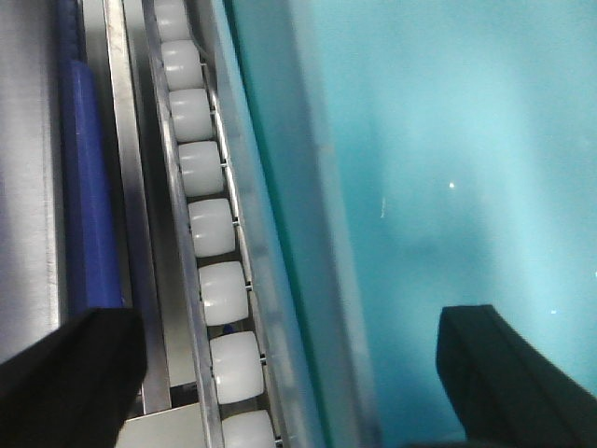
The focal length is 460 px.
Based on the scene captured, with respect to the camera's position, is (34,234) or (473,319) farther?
(34,234)

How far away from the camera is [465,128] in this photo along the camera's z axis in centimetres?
21.8

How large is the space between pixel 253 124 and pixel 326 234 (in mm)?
47

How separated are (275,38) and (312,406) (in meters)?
0.088

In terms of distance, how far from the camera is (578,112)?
227 mm

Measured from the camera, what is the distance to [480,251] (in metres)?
0.213

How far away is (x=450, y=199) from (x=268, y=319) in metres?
0.116

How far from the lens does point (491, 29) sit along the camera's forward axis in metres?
0.227

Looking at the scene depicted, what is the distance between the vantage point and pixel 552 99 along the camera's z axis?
8.91 inches

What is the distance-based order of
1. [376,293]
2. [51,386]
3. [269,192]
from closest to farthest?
[51,386], [269,192], [376,293]

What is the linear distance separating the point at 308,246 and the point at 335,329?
19 millimetres

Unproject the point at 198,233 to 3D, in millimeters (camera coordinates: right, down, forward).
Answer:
(-48, 16, 254)

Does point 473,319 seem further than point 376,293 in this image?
No

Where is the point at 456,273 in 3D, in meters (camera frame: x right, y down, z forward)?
(0.077, 0.031, 0.210)

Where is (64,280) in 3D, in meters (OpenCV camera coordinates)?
(-0.106, 0.036, 0.223)

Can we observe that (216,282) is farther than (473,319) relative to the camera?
Yes

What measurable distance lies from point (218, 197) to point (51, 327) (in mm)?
106

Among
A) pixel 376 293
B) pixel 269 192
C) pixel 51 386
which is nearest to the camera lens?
pixel 51 386

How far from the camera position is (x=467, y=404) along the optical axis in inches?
3.70

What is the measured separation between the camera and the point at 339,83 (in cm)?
21.6

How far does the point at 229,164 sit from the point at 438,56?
0.122 m

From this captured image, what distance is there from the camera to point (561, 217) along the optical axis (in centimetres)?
22.1

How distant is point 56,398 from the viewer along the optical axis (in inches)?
3.20
